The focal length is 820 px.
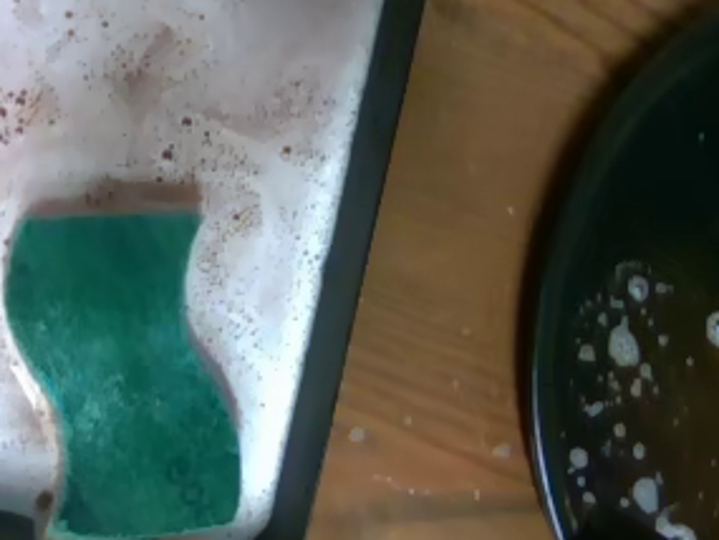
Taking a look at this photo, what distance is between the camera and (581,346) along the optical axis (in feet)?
1.196

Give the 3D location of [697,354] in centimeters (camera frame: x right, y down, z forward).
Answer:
(14.3, 3.6, 38.5)

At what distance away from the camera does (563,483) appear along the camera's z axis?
0.361 meters

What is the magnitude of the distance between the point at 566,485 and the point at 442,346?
0.078 m

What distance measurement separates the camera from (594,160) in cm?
36.5

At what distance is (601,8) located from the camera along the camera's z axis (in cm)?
37.6

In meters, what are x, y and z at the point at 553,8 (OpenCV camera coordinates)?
(0.081, -0.112, 0.368)

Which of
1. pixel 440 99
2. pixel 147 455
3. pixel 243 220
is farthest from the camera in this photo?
pixel 440 99

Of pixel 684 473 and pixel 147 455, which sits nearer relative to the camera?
pixel 147 455

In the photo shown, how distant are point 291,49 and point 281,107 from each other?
0.91 inches

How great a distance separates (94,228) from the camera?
28.0cm

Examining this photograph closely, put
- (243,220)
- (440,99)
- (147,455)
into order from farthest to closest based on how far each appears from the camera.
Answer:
(440,99)
(243,220)
(147,455)

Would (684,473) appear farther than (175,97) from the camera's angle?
Yes

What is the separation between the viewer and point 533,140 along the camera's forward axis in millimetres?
365

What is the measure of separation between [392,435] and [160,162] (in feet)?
0.474

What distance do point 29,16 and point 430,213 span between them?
17.6cm

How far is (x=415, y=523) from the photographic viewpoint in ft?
1.135

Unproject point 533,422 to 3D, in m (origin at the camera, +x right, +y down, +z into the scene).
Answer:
(0.069, 0.063, 0.355)

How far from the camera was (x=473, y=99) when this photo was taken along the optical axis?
0.355 m

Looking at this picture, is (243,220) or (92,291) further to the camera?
(243,220)

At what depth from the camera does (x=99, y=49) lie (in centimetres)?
29.2

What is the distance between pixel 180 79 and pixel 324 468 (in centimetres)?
16.3
